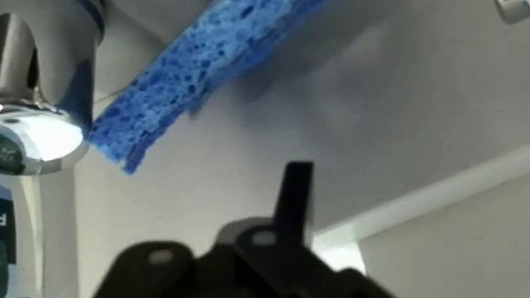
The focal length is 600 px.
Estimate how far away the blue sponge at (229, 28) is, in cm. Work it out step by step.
True size ≈ 2.1 cm
Opposite edges: (208, 7), (261, 60)
Size in the image = √((261 - 208)² + (60 - 7)²) = 75 px
Depth = focal length × true size / size in the image = 600 × 2.1 / 75 = 16.8 cm
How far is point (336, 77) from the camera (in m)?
0.239
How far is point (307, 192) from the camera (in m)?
0.140
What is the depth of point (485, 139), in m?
0.210
